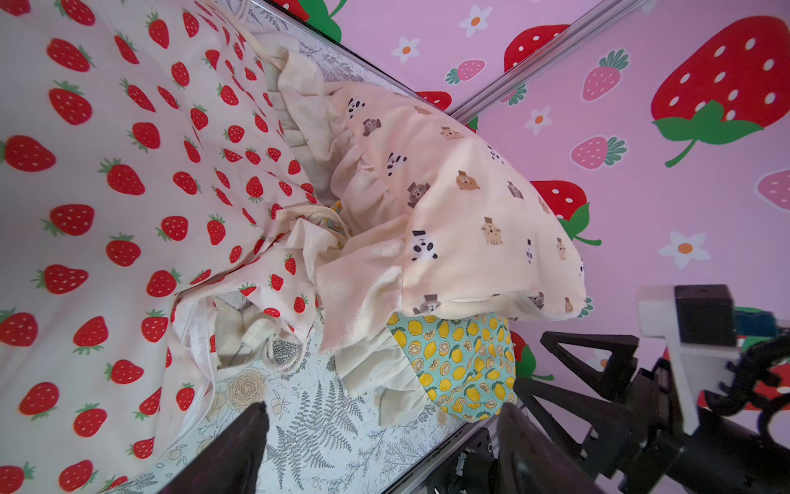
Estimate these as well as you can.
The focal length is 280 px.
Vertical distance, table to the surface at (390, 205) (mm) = 127
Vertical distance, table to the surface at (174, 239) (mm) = 119
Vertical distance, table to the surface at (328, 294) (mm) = 104
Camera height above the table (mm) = 346
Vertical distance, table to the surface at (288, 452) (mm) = 0
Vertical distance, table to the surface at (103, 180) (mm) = 135
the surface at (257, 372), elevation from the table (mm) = 0
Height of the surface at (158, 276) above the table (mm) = 113
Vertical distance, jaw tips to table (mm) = 267
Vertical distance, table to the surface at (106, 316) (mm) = 110
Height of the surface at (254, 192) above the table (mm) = 76
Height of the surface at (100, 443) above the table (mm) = 77
